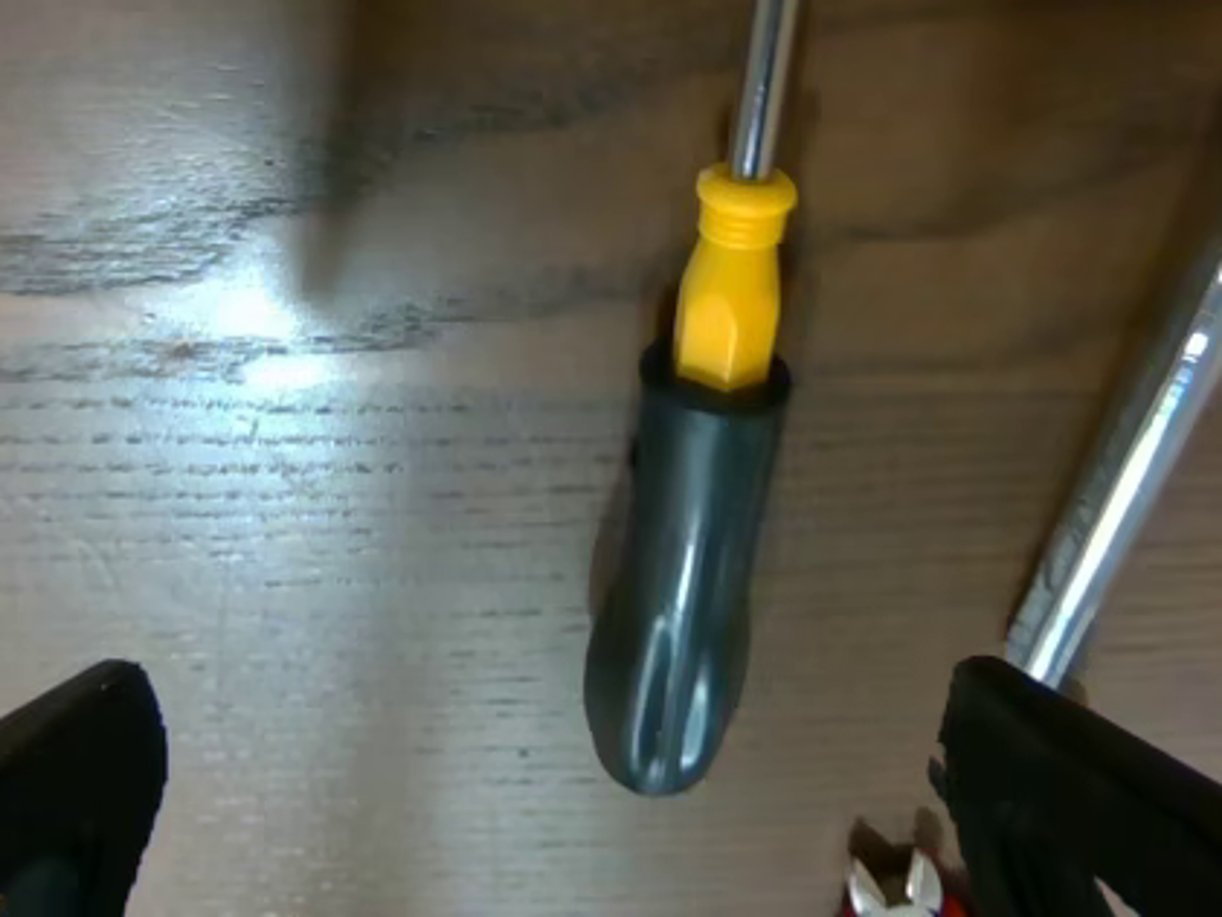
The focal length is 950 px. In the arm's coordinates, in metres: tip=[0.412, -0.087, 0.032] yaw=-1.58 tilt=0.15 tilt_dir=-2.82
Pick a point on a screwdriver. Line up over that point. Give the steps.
Screwdriver: pixel (669, 645)
Spot straight below the gripper: (520, 469)
Gap right in the image ≈ 0.019 m
Gap up in the image ≈ -0.016 m
Image right, in the arm's axes = (cos(yaw), sin(yaw)) = (cos(-1.58), sin(-1.58)) = (-0.009, -1.000)
Image up, in the arm's axes = (-sin(yaw), cos(yaw)) = (1.000, -0.009)
Move = gap right * image right + gap up * image up = 0.019 * (-0.009, -1.000) + (-0.016) * (1.000, -0.009) = (-0.016, -0.019) m
New position = tip + move = (0.412, -0.087) + (-0.016, -0.019) = (0.396, -0.106) m
Length of the move = sqrt((-0.016)^2 + (-0.019)^2) = 0.025 m
Lined up before the move (within 0.02 m)? 0.025 >= 0.02, so no
